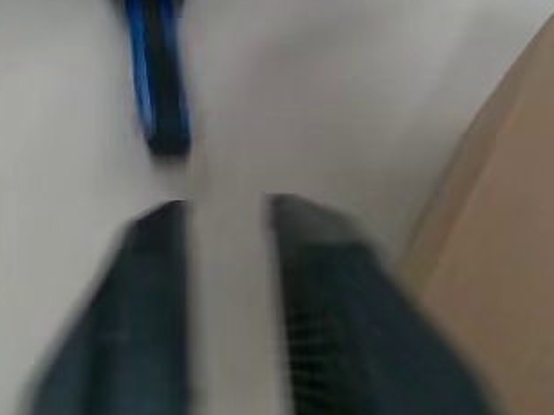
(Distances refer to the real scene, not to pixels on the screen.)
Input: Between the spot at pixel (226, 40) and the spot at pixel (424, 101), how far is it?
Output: The segment joining the spot at pixel (424, 101) and the spot at pixel (226, 40) has a length of 0.063 m.
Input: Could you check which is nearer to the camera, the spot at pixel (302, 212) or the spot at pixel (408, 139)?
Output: Between the spot at pixel (302, 212) and the spot at pixel (408, 139), the lens is nearest to the spot at pixel (302, 212).
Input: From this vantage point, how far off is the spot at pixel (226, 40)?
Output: The spot at pixel (226, 40) sits 0.217 m from the camera.
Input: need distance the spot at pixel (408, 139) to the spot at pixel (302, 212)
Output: The direct distance between the spot at pixel (408, 139) and the spot at pixel (302, 212) works out to 0.126 m.
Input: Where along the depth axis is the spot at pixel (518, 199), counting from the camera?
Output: The distance from the camera to the spot at pixel (518, 199) is 0.143 m.
